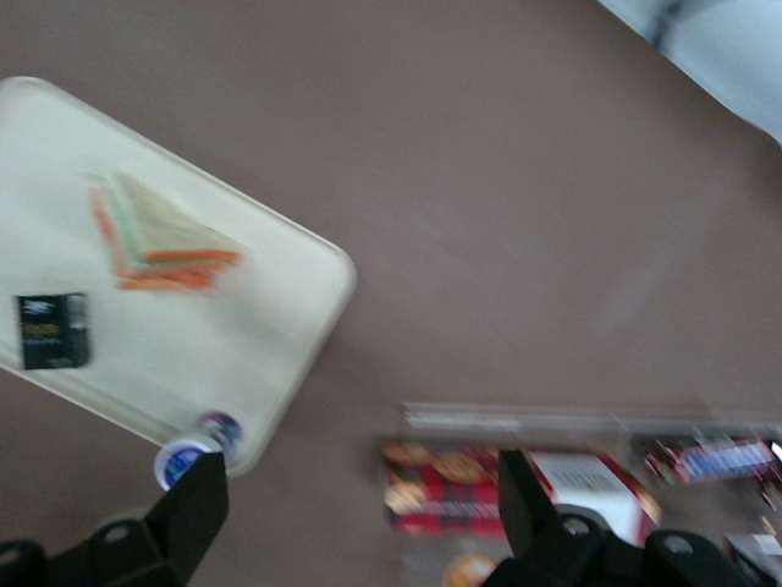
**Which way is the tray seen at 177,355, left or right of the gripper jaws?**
left

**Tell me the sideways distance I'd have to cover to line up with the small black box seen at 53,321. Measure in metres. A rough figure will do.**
left by 0.32 m

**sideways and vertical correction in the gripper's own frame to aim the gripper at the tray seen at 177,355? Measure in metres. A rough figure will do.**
left by 0.21 m / down by 0.05 m

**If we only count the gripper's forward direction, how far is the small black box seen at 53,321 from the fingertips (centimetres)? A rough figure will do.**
29 cm

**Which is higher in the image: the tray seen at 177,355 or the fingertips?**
the tray seen at 177,355

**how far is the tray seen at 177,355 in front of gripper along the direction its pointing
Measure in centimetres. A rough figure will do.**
32 cm

